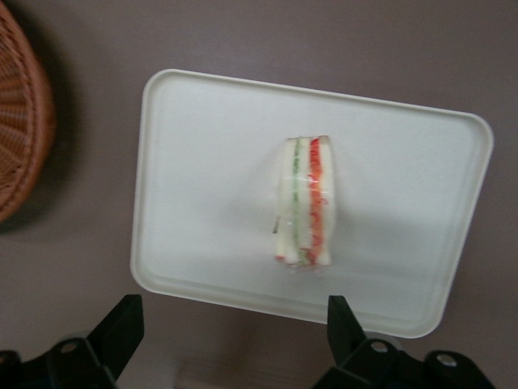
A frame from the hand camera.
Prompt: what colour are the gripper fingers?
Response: The gripper fingers are black.

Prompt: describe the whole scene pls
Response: A white rectangular tray sits at a slight angle on a brownish-grey surface, with a wrapped sandwich lying on it. Part of a woven basket is visible at the left edge. Two black gripper fingers reach in from the bottom of the frame.

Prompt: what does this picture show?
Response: A wrist-camera view looking down at a wrapped sandwich on a tray, with part of a wicker basket off to the left.

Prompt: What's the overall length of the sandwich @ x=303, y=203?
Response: 14.6 cm

